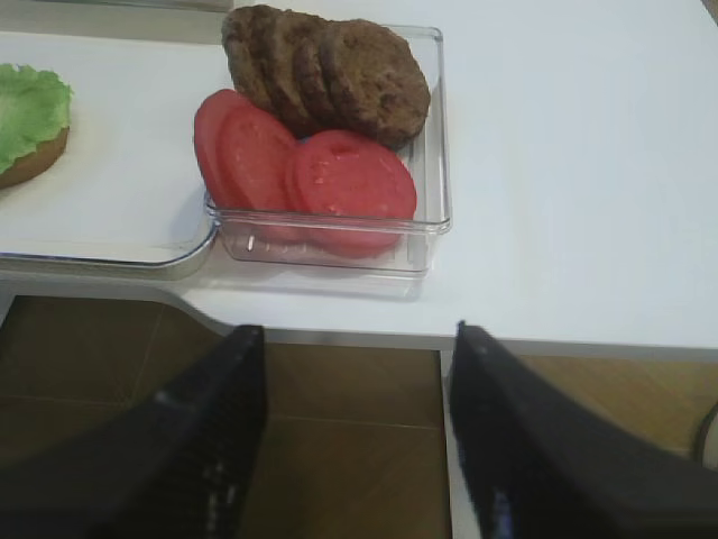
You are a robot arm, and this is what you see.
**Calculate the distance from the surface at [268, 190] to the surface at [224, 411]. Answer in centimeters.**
22.9 cm

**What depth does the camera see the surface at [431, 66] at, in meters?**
0.402 m

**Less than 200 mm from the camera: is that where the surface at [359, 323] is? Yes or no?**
no

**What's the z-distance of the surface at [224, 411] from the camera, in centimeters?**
9.0 cm

